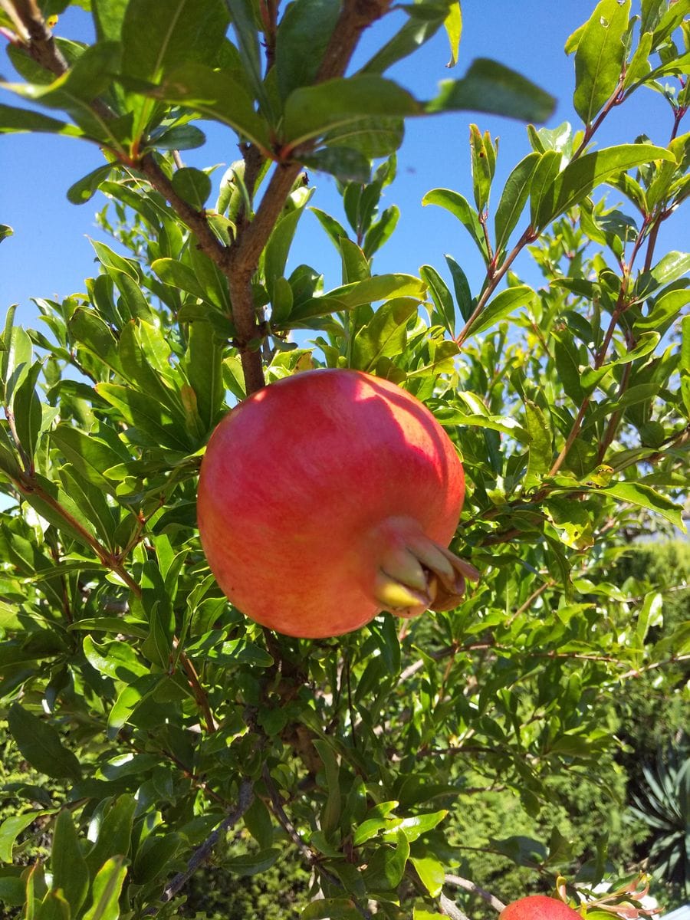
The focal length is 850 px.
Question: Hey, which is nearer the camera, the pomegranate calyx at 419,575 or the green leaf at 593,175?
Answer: the pomegranate calyx

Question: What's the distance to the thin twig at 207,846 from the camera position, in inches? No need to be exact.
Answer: 16 inches

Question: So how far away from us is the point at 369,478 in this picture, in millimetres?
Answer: 268 millimetres

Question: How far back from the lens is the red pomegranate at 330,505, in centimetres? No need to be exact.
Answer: 26 centimetres

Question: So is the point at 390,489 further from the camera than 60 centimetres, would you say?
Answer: no

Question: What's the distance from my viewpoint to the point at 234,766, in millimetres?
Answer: 457 millimetres

